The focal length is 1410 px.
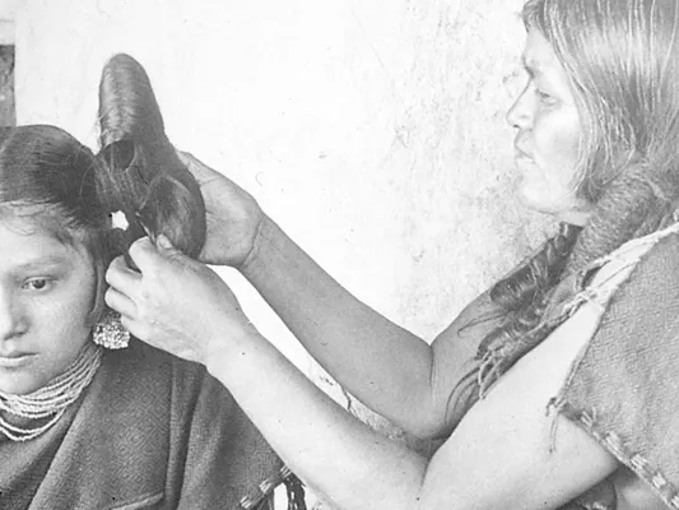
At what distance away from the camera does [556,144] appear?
6.09ft

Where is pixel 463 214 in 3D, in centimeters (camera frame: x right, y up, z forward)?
(18, 6, 202)

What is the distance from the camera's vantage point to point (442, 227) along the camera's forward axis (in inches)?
79.7

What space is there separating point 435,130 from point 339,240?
21 cm

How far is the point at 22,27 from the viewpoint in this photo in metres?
2.12

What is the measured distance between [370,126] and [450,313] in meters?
0.34

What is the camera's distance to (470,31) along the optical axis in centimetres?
196

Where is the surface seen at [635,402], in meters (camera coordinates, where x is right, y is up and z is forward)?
(0.37, -0.18, 1.77)

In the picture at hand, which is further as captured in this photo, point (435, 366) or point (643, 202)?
point (435, 366)

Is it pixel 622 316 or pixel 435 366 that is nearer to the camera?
pixel 622 316

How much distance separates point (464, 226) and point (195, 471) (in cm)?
53

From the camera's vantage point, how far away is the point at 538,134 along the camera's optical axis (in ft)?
6.15

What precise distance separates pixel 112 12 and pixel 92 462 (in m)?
0.64

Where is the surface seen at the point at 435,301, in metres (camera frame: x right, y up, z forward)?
(0.14, -0.07, 2.12)

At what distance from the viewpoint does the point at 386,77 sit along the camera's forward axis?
1966 millimetres

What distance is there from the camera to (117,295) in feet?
6.19

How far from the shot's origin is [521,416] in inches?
70.8

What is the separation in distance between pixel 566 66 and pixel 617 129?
103 millimetres

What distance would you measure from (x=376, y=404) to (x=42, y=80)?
2.31 ft

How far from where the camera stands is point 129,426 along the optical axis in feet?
6.64
